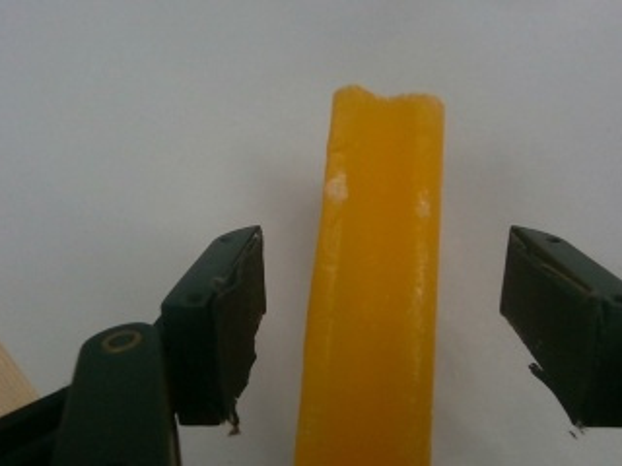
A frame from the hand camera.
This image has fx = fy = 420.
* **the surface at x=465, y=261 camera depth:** 16 cm.
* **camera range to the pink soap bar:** Not found.
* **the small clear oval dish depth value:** Not in the image.
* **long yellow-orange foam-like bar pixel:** x=376, y=311
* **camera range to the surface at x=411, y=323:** 9 cm.
